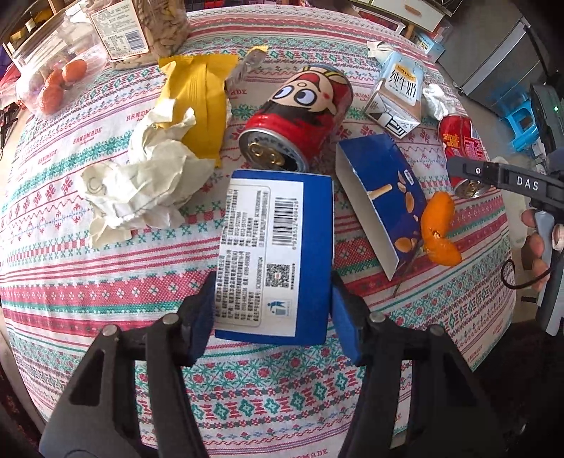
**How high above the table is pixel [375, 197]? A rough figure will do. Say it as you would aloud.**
Two centimetres.

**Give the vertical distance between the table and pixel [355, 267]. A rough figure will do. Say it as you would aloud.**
Zero centimetres.

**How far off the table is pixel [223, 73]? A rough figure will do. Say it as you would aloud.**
Two centimetres.

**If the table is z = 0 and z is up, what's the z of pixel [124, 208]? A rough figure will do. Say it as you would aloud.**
Four centimetres.

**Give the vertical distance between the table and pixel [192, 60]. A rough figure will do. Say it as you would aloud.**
Two centimetres.

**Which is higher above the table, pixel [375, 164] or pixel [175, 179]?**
Pixel [175, 179].

